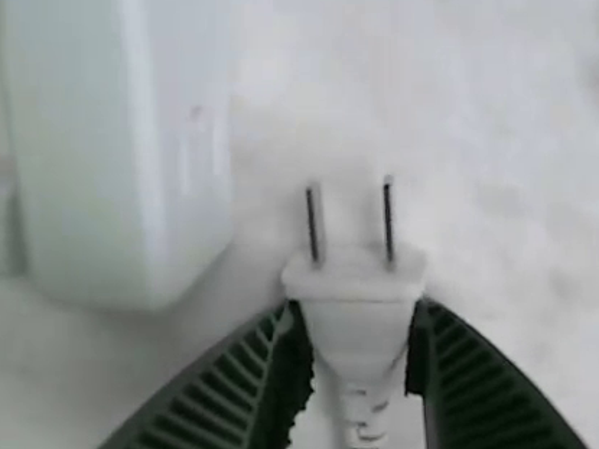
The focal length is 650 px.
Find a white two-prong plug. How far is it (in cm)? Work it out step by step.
Position in the image: (357, 292)
Endpoints: (285, 292), (408, 324)
Size in pixels = sqrt((408 - 285)^2 + (324 - 292)^2) = 127 px
True size: about 2.3 cm
Distance = focal length * true size / size in pixels = 650 * 2.3 / 127 = 11.8 cm
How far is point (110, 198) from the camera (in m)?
0.11
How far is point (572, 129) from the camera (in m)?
0.12
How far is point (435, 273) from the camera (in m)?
0.13
